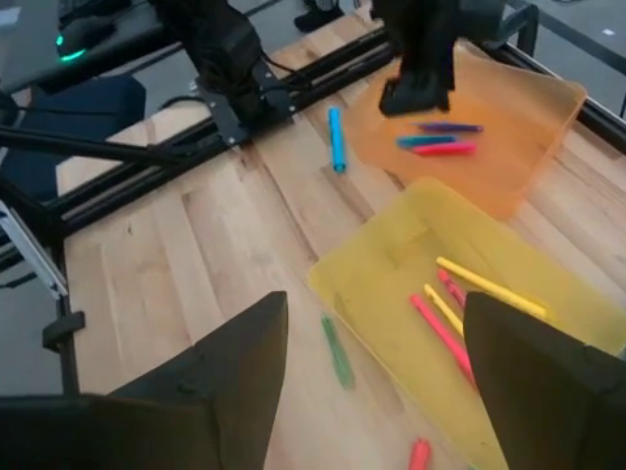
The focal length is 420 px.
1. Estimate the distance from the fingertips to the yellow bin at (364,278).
Approximately 400 mm
